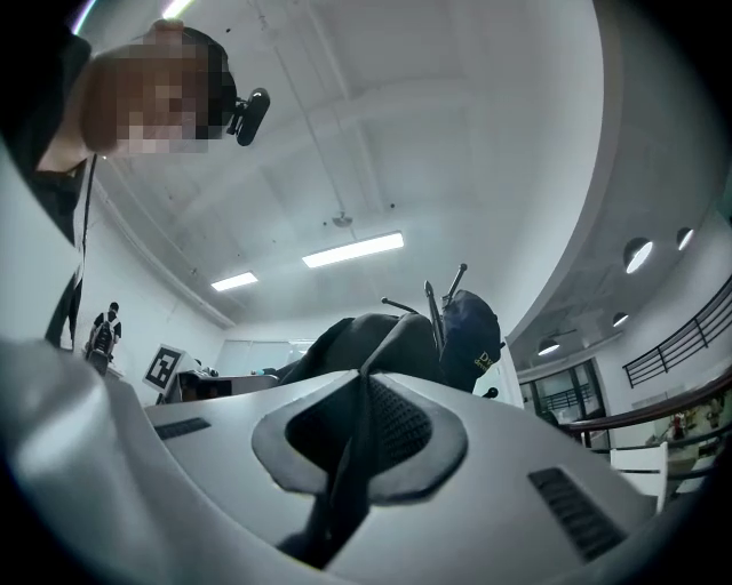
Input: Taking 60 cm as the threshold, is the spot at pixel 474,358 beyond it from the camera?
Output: no
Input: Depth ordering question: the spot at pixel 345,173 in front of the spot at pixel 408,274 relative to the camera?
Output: yes
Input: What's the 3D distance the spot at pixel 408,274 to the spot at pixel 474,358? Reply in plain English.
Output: Between the spot at pixel 408,274 and the spot at pixel 474,358, the distance is 271 cm.
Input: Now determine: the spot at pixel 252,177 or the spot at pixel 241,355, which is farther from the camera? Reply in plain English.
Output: Between the spot at pixel 241,355 and the spot at pixel 252,177, the one that lies farther from the camera is the spot at pixel 241,355.
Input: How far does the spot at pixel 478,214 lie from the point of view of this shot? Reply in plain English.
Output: The photo places the spot at pixel 478,214 at a depth of 215 cm.
